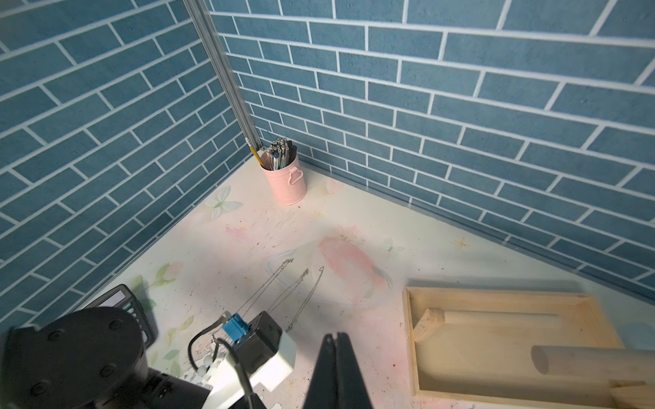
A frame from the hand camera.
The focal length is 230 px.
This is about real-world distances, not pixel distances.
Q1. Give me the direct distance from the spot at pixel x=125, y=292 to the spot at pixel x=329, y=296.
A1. 16.9 inches

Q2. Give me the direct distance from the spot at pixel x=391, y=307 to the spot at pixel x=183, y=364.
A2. 15.7 inches

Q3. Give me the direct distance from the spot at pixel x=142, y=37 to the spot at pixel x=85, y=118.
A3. 7.6 inches

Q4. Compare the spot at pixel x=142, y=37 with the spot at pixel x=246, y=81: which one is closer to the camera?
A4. the spot at pixel x=142, y=37

